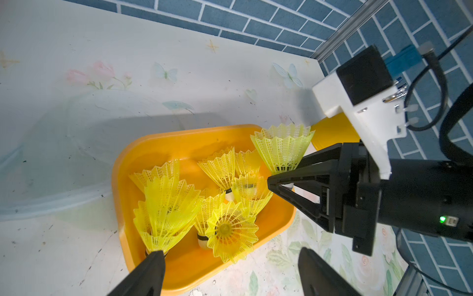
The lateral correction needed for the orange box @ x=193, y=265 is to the left.
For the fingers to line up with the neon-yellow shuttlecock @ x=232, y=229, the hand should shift 0.2 cm to the right.
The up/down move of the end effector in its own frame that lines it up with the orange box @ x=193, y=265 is 11.5 cm down.
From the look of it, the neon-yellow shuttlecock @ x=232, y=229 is 23.9 cm from the camera.
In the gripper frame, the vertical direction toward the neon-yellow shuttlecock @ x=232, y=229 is down.
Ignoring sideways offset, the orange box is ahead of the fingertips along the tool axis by 6.5 cm.
